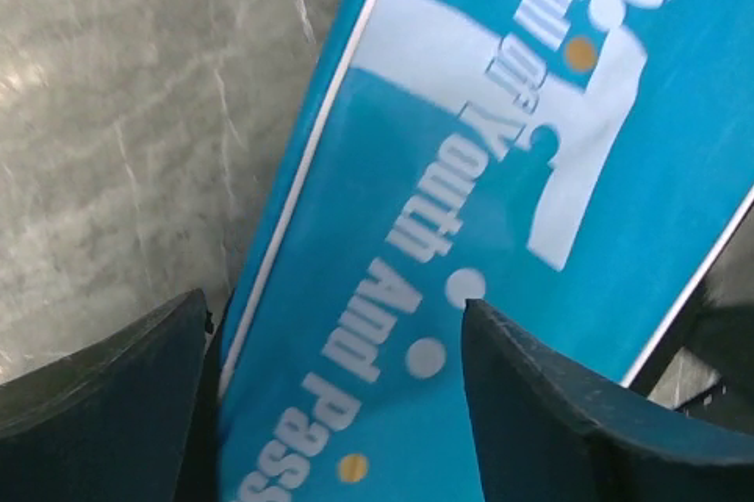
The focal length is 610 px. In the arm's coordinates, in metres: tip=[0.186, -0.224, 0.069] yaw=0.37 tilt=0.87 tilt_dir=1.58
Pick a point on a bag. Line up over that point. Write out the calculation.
Bag: at (584, 50)
Going straight down, the gripper lands at: (290, 284)
Offset right in the image ≈ 0.096 m
Offset up in the image ≈ 0.075 m
Image right, in the arm's axes = (cos(yaw), sin(yaw)) = (cos(0.37), sin(0.37)) = (0.932, 0.362)
Image up, in the arm's axes = (-sin(yaw), cos(yaw)) = (-0.362, 0.932)
Move = offset right · image right + offset up · image up = 0.096 · (0.932, 0.362) + 0.075 · (-0.362, 0.932) = (0.062, 0.105) m
Target = tip + move = (0.186, -0.224) + (0.062, 0.105) = (0.248, -0.119) m
Distance to move = √(0.062² + 0.105²) = 0.122 m
Lined up before moving (within 0.02 m)? 0.122 ≥ 0.02, so no
